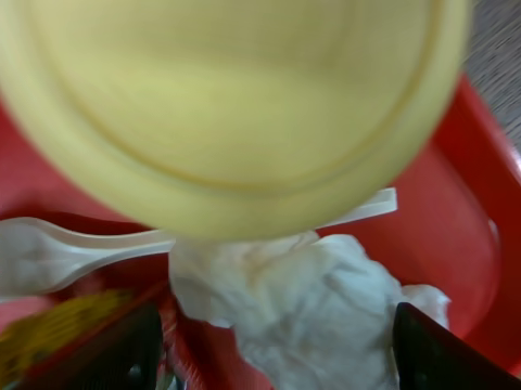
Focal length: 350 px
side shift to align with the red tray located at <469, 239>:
3 in right
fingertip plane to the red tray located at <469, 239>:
2 in
